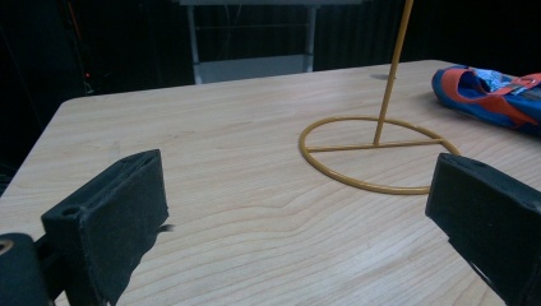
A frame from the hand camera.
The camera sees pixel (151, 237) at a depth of 0.081 m.
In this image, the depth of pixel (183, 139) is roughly 0.311 m.
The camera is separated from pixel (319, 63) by 2.386 m.
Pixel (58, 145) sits 0.297 m from the camera.
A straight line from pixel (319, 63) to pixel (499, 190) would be 2.476 m long.
